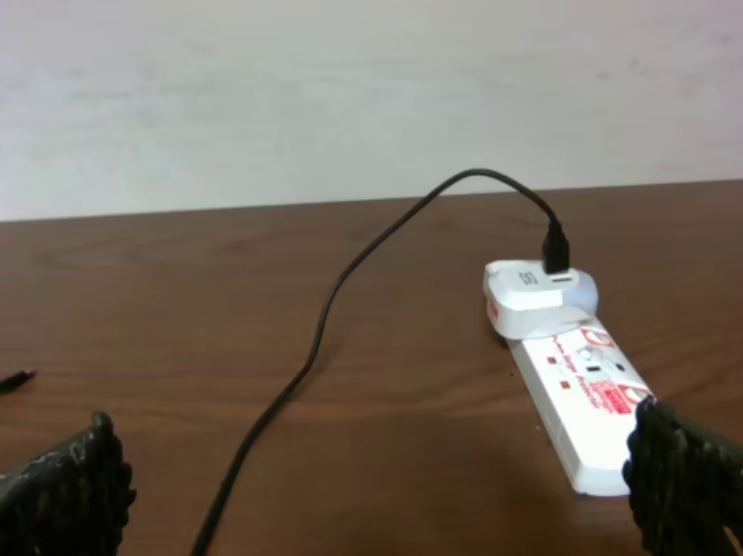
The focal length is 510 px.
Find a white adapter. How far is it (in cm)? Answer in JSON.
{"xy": [536, 291], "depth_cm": 32.9}
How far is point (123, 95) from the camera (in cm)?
54.5
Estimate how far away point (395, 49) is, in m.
0.532
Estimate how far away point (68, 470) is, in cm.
7.9
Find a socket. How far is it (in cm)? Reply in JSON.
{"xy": [583, 391], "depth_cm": 29.6}
